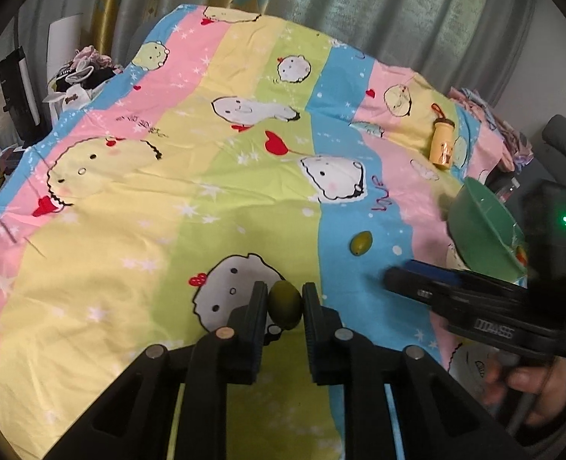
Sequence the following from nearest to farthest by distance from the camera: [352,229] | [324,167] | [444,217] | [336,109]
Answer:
[352,229] → [324,167] → [444,217] → [336,109]

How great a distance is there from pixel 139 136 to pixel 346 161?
0.940 feet

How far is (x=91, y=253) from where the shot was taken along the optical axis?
0.131m

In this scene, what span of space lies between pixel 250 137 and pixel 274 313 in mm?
230

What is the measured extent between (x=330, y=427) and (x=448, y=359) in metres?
0.141

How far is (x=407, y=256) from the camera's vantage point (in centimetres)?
23.7

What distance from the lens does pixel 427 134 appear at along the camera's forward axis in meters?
0.527

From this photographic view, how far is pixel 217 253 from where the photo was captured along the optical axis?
0.176 m

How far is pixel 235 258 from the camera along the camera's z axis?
172mm

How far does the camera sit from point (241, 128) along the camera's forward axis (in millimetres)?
326

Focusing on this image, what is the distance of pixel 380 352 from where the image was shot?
7.1cm

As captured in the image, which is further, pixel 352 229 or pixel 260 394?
pixel 352 229

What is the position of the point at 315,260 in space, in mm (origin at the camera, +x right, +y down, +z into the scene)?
(29, 27, 202)

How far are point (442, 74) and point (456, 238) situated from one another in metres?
1.116

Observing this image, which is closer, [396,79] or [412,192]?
[412,192]

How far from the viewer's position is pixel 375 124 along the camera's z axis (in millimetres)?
518

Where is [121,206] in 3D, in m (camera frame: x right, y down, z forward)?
(-0.137, -0.020, 0.163)

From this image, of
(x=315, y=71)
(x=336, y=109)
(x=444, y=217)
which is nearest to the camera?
(x=444, y=217)

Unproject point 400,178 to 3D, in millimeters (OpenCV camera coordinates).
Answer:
(207, -91, 368)

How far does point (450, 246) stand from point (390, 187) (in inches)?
5.18

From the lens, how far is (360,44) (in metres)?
0.706

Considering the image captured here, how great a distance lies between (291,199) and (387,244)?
117 millimetres

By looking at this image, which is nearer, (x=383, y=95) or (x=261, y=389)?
(x=261, y=389)
